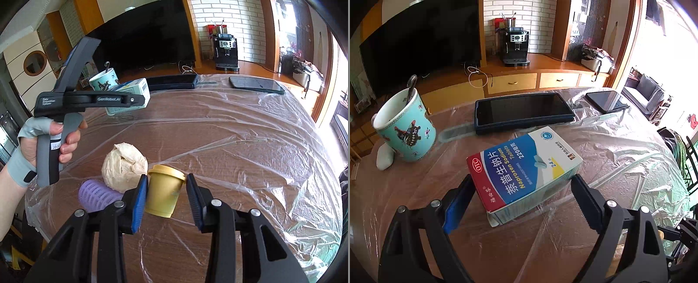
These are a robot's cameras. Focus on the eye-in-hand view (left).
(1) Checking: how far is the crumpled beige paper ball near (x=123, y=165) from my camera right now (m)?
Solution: Approximately 0.137 meters
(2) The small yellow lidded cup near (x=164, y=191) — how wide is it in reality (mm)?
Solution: Approximately 27 millimeters
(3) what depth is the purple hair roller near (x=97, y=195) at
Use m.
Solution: Approximately 0.118 meters
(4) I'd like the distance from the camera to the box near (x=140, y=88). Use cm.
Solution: Approximately 20.3 centimeters
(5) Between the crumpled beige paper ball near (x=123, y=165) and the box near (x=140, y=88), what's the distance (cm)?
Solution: Approximately 13.4 centimeters
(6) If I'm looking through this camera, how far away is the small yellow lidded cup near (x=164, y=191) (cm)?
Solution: Approximately 10.5 centimeters
